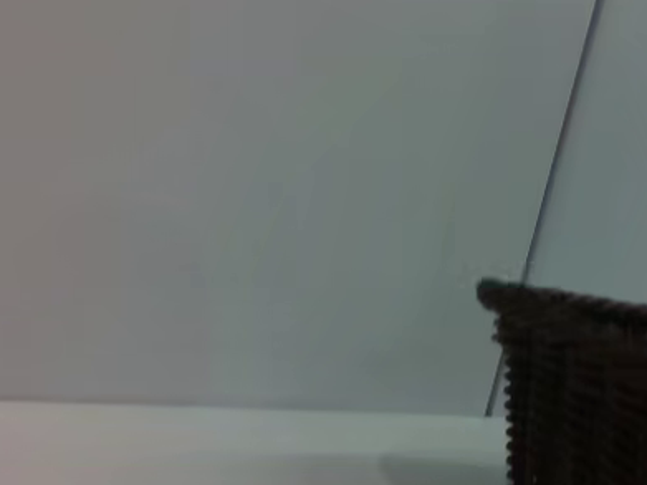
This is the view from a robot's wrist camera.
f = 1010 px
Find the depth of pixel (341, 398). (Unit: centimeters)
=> 59.5 cm, roughly.
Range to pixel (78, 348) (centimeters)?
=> It's 53.7 cm away.
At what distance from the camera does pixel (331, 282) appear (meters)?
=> The camera is 0.567 m from pixel (331, 282).
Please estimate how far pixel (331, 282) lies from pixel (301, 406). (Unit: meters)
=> Around 0.079 m, point to point.
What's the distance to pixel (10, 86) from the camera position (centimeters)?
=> I'd estimate 49.0 cm.
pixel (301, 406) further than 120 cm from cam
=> no
